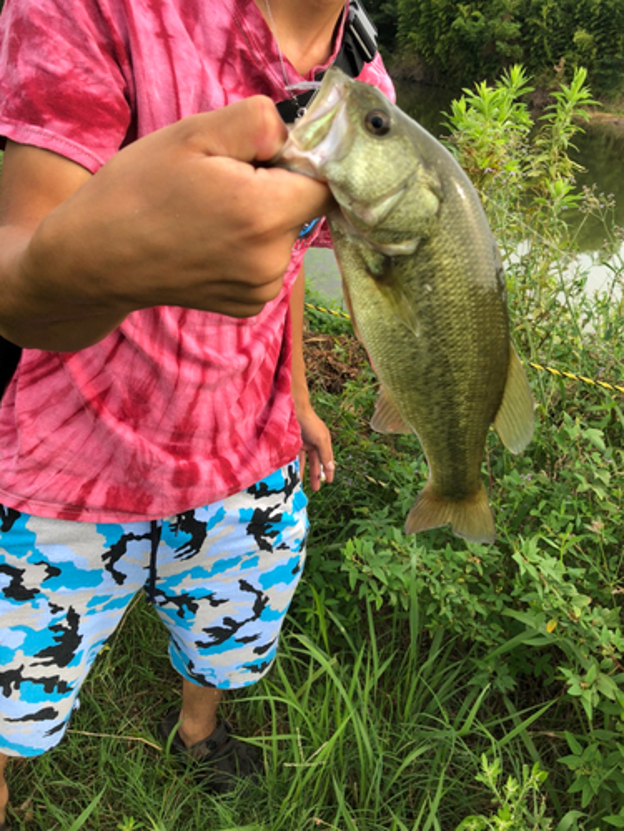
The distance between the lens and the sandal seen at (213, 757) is 187.6 centimetres.
